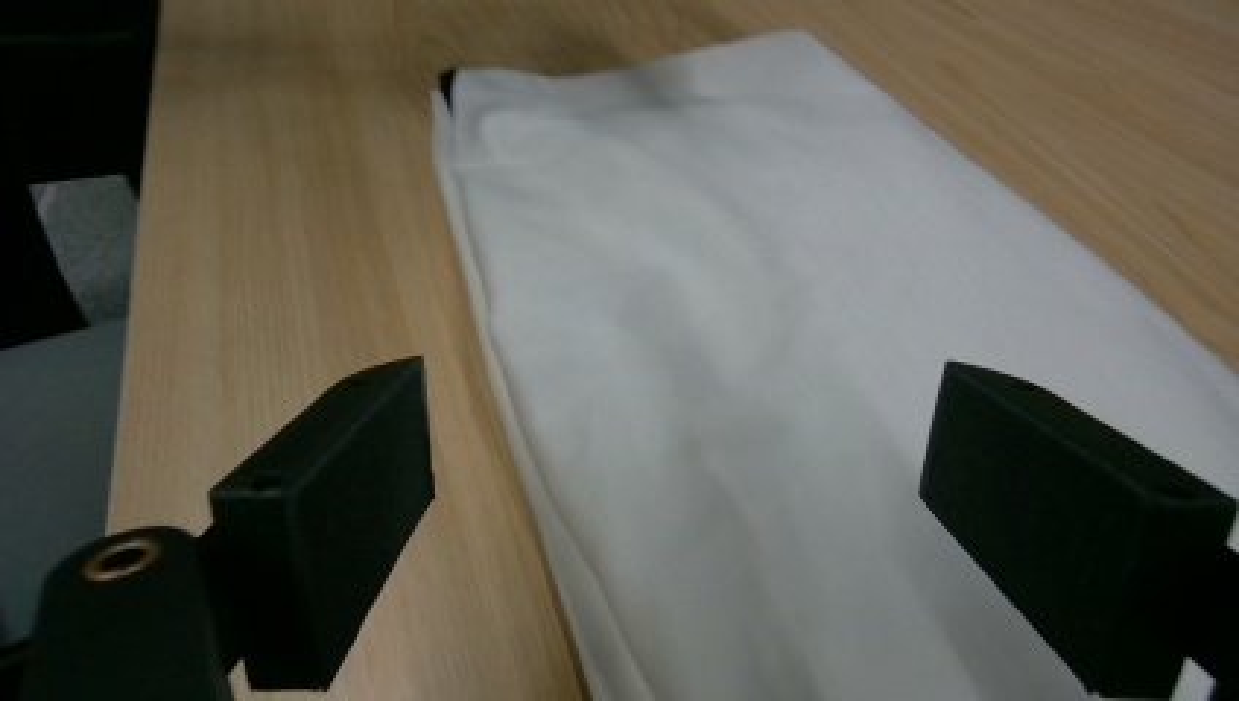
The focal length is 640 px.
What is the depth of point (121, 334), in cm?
33.5
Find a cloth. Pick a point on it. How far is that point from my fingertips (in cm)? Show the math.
Where the fingertips would meet: at (668, 386), depth ~ 11.2 cm
Cloth: at (732, 264), depth ~ 21.0 cm
Forward = object depth - fingertip depth = 21.0 - 11.2 = 9.8 cm
Right of the fingertips ~ 2.9 cm
Down from the fingertips ~ -3.5 cm
Straight-line distance = sqrt(forward**2 + right**2 + down**2) = sqrt(9.8**2 + 2.9**2 + (-3.5)**2) = 10.8 cm
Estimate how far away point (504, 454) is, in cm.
16.7
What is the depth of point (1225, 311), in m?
0.203
